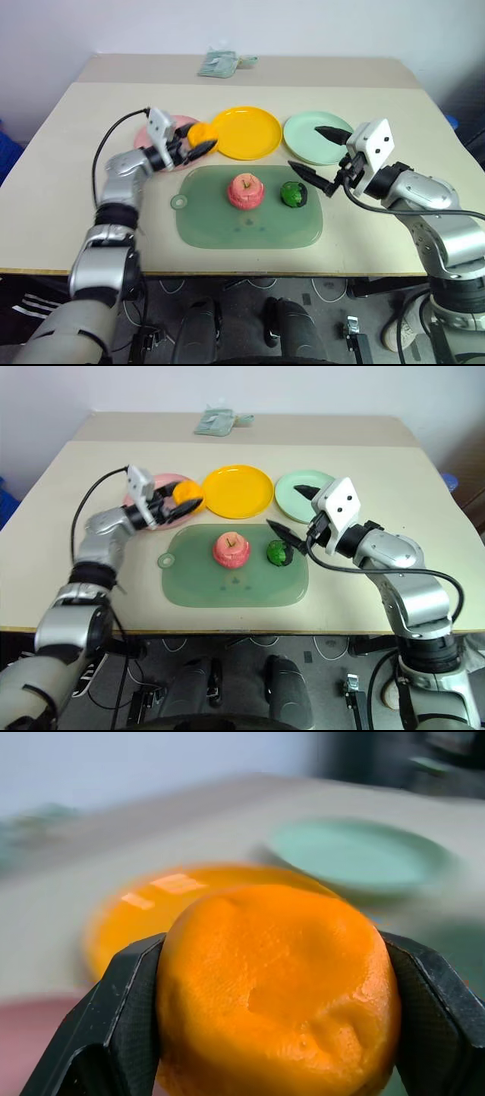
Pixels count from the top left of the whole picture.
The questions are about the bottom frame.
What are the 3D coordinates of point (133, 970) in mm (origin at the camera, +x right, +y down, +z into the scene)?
(-22, 12, 69)

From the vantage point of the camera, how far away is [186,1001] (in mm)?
67

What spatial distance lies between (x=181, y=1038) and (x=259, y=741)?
0.92 meters

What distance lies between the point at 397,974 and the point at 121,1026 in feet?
0.20

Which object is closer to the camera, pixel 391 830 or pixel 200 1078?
pixel 200 1078

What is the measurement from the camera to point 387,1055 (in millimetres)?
68

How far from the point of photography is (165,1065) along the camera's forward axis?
0.07 meters

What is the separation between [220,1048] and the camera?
0.202 ft

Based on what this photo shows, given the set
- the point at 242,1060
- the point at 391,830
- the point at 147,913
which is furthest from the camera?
the point at 391,830

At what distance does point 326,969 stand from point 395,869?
0.34 metres

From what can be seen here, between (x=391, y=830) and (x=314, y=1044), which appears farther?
(x=391, y=830)

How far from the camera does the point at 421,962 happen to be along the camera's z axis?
7.1 centimetres

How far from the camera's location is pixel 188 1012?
0.07 metres

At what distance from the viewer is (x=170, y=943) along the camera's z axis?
3.09 inches

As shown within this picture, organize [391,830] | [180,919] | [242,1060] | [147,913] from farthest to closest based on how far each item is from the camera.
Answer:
1. [391,830]
2. [147,913]
3. [180,919]
4. [242,1060]

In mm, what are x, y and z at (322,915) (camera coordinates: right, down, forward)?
(19, 0, 81)

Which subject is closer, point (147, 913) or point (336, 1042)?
point (336, 1042)

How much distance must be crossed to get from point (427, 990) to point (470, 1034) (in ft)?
0.04

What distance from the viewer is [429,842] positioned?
0.39 m

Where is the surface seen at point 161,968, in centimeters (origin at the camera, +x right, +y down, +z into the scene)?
(-1.8, 1.2, 7.6)

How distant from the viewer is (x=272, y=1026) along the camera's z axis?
0.06m

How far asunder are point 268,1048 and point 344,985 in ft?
0.07
